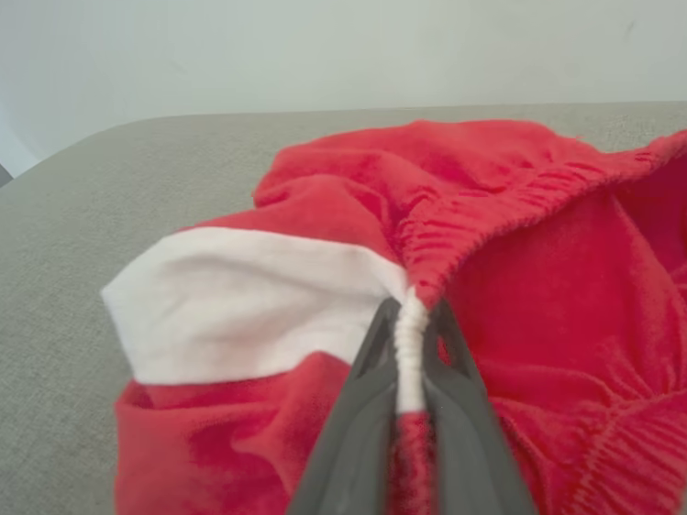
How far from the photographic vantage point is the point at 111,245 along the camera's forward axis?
308 mm

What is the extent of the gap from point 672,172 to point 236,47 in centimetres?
58.4

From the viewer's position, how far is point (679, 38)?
362 mm

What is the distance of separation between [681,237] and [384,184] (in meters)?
0.11

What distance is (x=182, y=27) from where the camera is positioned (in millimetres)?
638

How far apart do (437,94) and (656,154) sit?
41.6 centimetres

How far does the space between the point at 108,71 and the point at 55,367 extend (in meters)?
0.65

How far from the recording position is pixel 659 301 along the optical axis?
124 millimetres

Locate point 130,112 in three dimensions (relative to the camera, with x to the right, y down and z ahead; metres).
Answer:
(-0.323, -0.223, 0.784)

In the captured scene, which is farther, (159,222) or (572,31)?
(572,31)

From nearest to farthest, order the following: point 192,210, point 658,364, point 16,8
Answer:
point 658,364 → point 192,210 → point 16,8

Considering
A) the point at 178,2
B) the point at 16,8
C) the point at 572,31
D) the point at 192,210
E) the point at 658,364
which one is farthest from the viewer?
the point at 16,8

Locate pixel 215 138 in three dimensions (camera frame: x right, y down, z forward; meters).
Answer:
(-0.109, -0.103, 0.428)

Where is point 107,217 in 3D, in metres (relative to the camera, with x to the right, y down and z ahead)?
(-0.162, -0.027, 0.350)

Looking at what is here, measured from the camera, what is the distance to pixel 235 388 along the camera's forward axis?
13.3 centimetres

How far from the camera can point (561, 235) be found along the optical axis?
0.13m

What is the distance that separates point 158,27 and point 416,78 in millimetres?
360

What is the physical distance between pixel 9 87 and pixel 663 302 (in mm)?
1049

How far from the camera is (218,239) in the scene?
0.449ft

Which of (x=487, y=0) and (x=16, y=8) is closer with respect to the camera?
(x=487, y=0)

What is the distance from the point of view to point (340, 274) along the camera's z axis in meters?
0.13

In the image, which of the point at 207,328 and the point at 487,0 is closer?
the point at 207,328

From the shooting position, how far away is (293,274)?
5.09 inches
